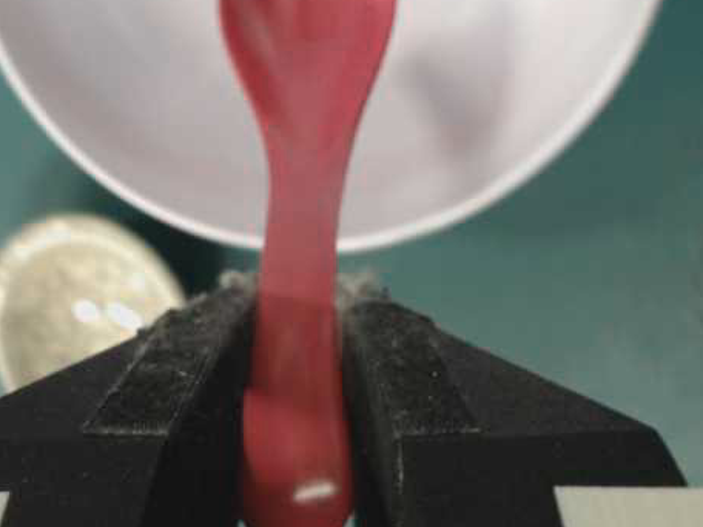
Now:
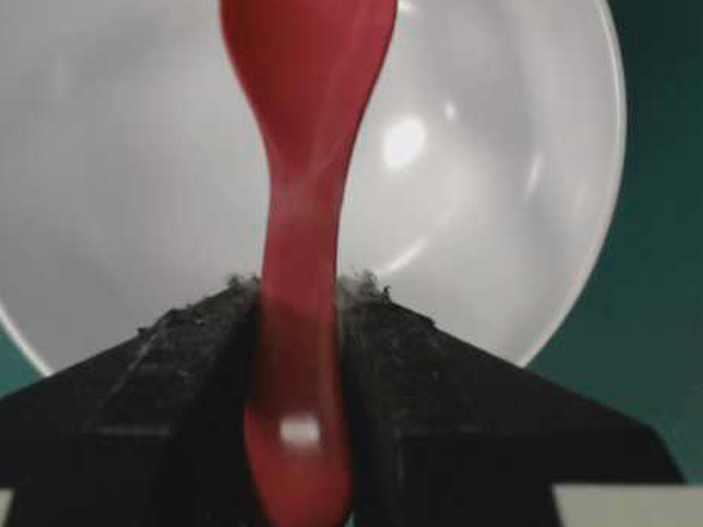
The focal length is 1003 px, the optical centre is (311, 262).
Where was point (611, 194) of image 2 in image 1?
[629, 51]
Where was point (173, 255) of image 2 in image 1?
[180, 18]
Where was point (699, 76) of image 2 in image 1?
out of view
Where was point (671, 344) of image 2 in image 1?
[655, 176]
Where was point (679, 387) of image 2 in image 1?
[652, 218]
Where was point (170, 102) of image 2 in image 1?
out of view
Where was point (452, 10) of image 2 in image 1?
out of view
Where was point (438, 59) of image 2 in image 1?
out of view
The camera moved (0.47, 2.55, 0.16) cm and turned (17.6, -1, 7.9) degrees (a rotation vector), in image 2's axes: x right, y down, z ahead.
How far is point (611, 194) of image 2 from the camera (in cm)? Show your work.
Match in image 1: (629, 51)
Lens distortion: small
Without the rotation = (629, 51) rotated by (-17.6, 1, -7.9) degrees = (630, 319)
Disparity in y = 319 - 194 = 125 px
Pixels from centre = 319 - 262 = 57 px
Depth = (focal length × move down - pixels from centre × move ahead) / disparity = (1003 × 2.55 - 57 × 0.16) / 125 = (2557.65 - 9.12) / 125 = 2548.53 / 125 = 20.4 cm
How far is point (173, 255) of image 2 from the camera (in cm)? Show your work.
Match in image 1: (180, 18)
Lens distortion: small
Without the rotation = (180, 18) rotated by (-17.6, 1, -7.9) degrees = (190, 349)
Disparity in y = 349 - 255 = 94 px
Pixels from centre = 349 - 262 = 87 px
Depth = (focal length × move down - pixels from centre × move ahead) / disparity = (1003 × 2.55 - 87 × 0.16) / 94 = (2557.65 - 13.92) / 94 = 2543.73 / 94 = 27.1 cm
